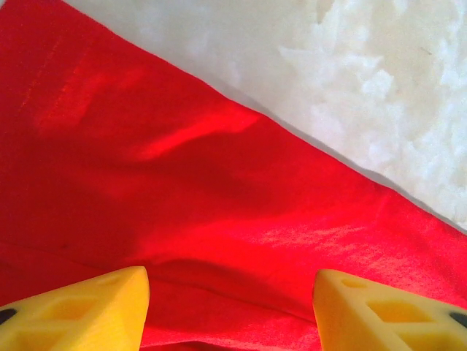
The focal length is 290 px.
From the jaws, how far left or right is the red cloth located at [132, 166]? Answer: 3.5 cm left
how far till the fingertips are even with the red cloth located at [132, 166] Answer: 2.3 cm
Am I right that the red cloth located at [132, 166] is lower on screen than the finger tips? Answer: no
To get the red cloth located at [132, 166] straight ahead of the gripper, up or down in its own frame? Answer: up
